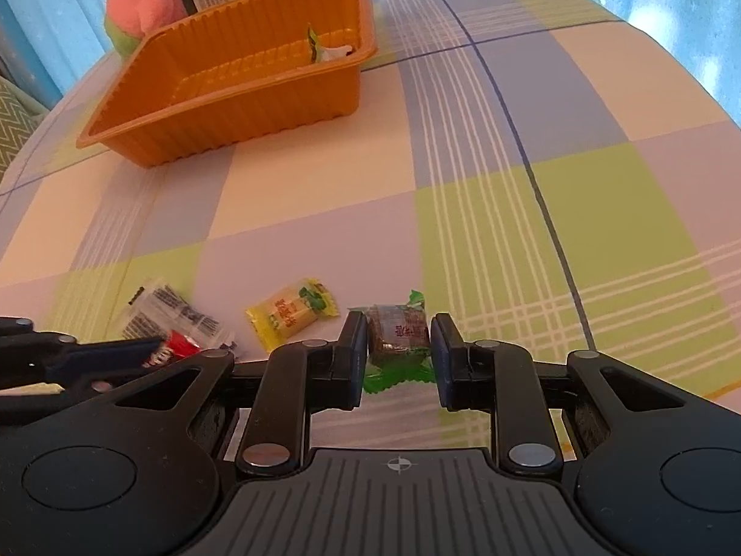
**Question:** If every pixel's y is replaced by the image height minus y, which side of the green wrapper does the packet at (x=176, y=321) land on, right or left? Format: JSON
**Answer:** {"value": "left"}

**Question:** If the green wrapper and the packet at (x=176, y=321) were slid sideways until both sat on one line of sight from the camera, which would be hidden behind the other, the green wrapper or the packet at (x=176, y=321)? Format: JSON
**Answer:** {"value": "the packet"}

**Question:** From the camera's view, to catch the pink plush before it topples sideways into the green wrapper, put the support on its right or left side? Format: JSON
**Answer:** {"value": "right"}

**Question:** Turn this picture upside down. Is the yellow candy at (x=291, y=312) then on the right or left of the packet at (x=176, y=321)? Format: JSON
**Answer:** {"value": "left"}

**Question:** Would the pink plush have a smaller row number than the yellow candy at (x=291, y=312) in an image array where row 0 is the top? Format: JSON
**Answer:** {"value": "yes"}

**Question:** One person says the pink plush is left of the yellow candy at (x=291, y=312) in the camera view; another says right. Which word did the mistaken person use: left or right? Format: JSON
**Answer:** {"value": "right"}

